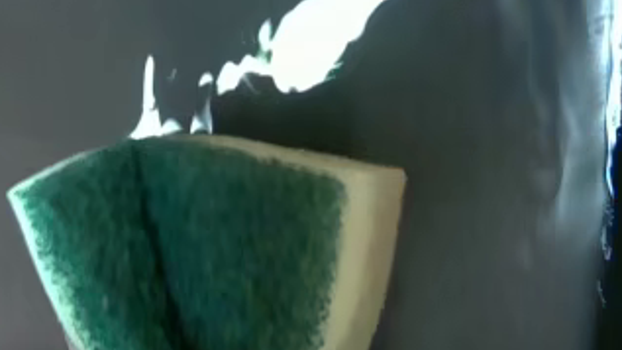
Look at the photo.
What distance is the spot at pixel (134, 58) from the camera at in metres? 0.136 m
What distance is the spot at pixel (365, 146) from the camera at in metres? 0.141 m
What distance is the spot at pixel (579, 38) from the camera at in metres? 0.141 m
What distance is the spot at pixel (77, 26) from the camera at in metres? 0.135 m
